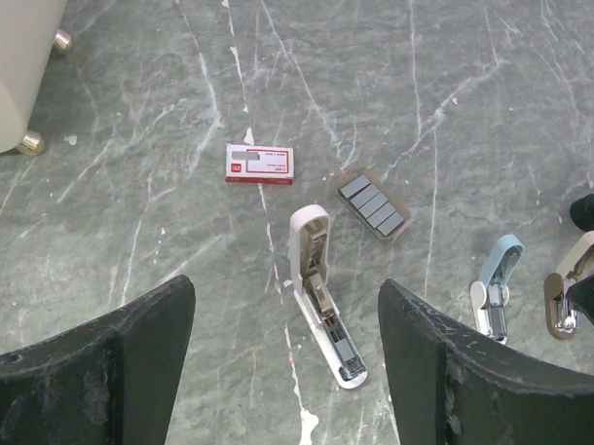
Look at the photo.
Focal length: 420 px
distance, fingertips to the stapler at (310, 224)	165 mm
